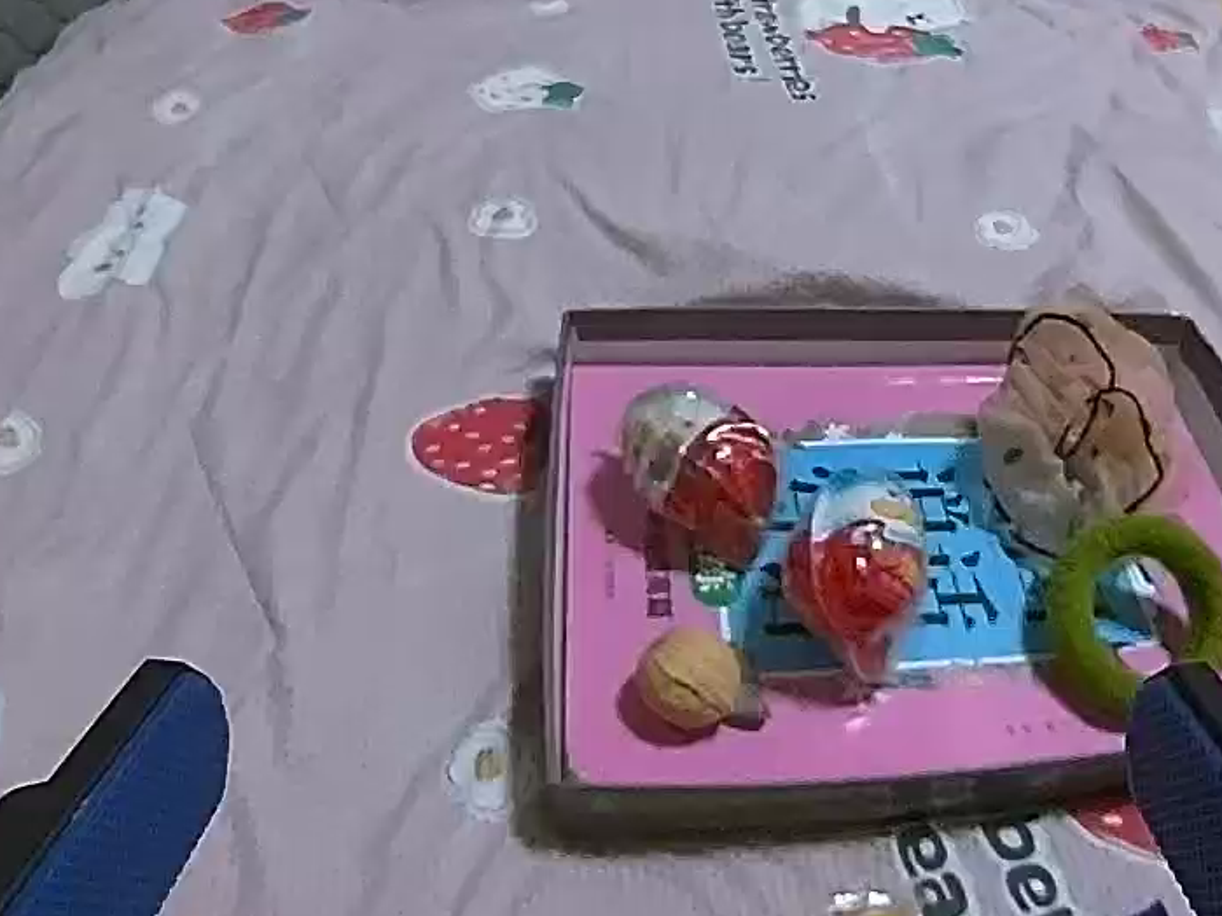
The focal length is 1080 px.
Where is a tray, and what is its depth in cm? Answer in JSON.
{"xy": [979, 742], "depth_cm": 35.1}
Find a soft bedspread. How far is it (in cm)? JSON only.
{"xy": [114, 401], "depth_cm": 44.2}
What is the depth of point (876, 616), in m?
0.348
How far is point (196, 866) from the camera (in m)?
0.287
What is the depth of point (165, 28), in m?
0.722
